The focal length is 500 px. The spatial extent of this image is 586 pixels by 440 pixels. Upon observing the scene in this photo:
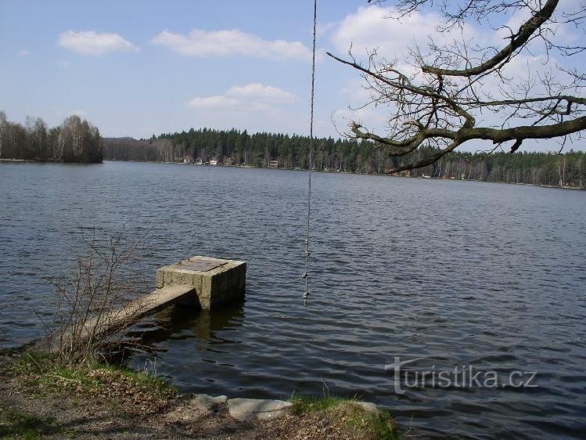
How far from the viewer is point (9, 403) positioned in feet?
17.8

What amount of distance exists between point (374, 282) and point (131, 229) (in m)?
12.5

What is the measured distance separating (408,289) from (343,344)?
5541mm

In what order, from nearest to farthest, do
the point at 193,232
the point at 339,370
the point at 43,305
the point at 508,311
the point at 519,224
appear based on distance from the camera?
the point at 339,370 → the point at 43,305 → the point at 508,311 → the point at 193,232 → the point at 519,224

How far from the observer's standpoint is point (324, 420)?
18.4ft

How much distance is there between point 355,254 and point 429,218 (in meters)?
18.8

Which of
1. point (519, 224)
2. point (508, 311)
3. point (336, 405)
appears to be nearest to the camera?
point (336, 405)

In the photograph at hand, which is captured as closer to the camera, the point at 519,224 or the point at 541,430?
the point at 541,430

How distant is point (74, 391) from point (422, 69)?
5648 mm

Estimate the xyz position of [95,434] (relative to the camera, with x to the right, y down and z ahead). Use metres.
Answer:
(-1.93, 2.10, 4.88)

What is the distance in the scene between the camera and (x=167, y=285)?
12.1m

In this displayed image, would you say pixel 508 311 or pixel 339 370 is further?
pixel 508 311

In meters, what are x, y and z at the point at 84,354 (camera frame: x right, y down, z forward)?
(-2.88, 1.85, 6.89)

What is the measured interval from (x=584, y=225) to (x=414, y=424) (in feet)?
132

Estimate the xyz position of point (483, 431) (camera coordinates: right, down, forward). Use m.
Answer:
(2.78, 3.09, 7.28)

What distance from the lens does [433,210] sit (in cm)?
4530

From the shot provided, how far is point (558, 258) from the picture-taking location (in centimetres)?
2313

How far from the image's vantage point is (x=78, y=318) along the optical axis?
24.4ft

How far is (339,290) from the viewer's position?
14.7 meters

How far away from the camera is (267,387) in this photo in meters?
8.21

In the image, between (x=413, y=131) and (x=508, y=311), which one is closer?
(x=413, y=131)

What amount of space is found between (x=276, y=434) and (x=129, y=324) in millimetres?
3752

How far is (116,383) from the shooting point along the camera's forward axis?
6181 millimetres
